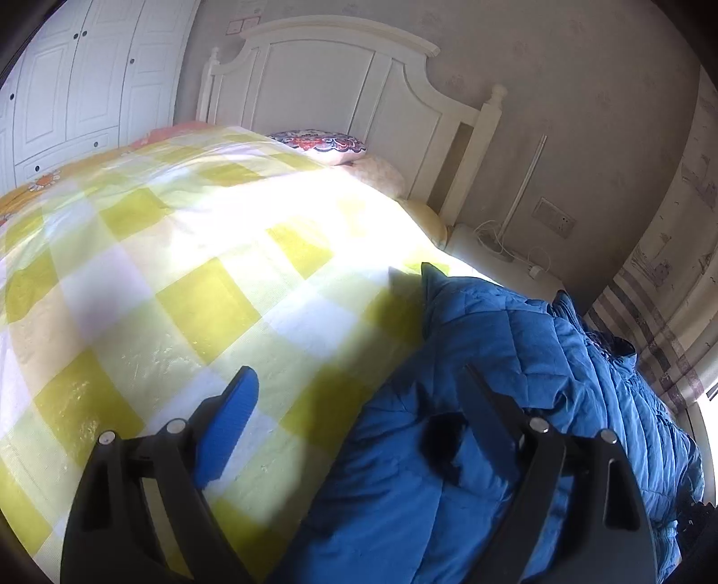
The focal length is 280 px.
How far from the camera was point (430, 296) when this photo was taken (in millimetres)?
227

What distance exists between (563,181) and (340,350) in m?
1.034

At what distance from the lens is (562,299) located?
304mm

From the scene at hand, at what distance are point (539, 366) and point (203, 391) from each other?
0.692 feet

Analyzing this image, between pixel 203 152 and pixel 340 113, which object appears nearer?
pixel 203 152

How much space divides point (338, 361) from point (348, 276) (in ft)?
0.321

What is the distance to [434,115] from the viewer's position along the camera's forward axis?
803 millimetres

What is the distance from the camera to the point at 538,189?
79.8cm

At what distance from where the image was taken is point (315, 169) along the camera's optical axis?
33.0 centimetres

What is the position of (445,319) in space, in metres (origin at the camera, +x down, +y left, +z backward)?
(0.017, -0.062, -0.189)

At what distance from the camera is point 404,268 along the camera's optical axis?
1.006 ft

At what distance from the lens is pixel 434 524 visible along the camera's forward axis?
10.0cm

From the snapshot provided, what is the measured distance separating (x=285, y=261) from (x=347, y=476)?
6.82 inches

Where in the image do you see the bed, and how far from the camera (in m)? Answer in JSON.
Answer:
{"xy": [179, 251], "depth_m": 0.165}

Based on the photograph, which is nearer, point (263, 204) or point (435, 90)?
point (263, 204)

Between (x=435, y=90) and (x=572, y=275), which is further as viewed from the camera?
(x=572, y=275)

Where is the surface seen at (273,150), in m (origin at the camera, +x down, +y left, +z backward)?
(-0.201, 0.117, -0.335)

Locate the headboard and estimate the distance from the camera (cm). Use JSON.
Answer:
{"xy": [332, 81], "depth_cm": 86.6}

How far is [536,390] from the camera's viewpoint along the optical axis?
138 mm
